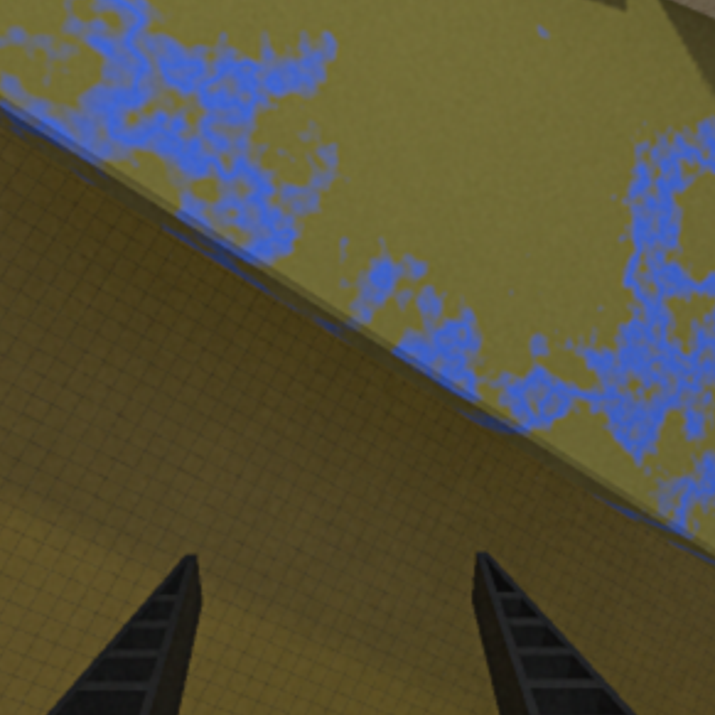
Please report the distance between the lens and the spot at column 409, row 197.
=> About 0.193 meters.
In terms of depth, which comes first from the camera: the spot at column 667, row 586 or the spot at column 11, row 335?
=> The nearer one is the spot at column 11, row 335.
what is distance of the spot at column 389, row 519 to the camera
=> The depth is 0.883 meters.
I'd like the distance from the camera to the spot at column 428, row 708.
=> I'd estimate 0.915 meters.
If you stretched a string from the spot at column 667, row 586 straight to the spot at column 11, row 335, how long would it be?
=> ~1.049 meters
Between the spot at column 394, row 581 and the spot at column 637, row 50, which is nearer the lens?
=> Pretty sure it's the spot at column 637, row 50.
Distance, the spot at column 409, row 197 to the spot at column 394, row 581?
=> Close to 0.783 meters.
